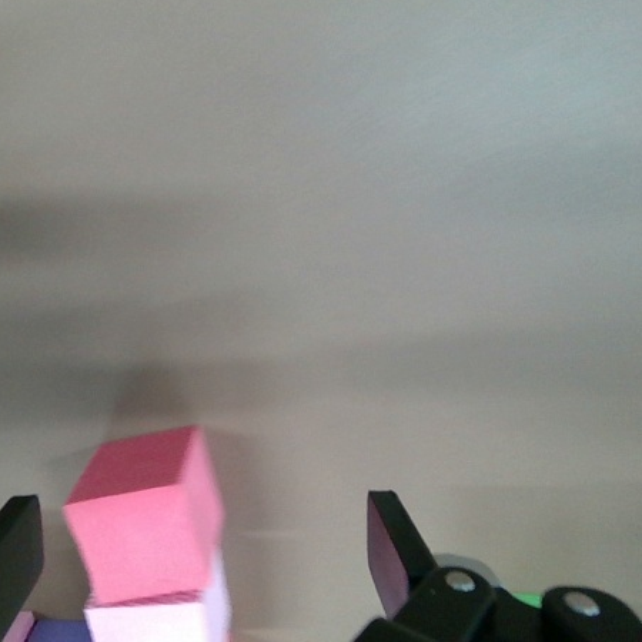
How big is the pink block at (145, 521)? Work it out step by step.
Physical size ≈ 8.1 cm
Opposite edges: (129, 438), (159, 594)
Size in pixels = √((159 - 129)² + (594 - 438)²) = 159 px
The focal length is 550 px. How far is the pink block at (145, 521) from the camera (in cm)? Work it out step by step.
Depth = focal length · physical size / size in pixels = 550 · 8.1 / 159 = 28.0 cm
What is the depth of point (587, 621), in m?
0.091
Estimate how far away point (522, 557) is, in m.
0.320
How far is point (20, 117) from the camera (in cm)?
27.3
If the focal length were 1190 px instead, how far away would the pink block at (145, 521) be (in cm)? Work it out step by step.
Depth = focal length · physical size / size in pixels = 1190 · 8.1 / 159 = 60.6 cm
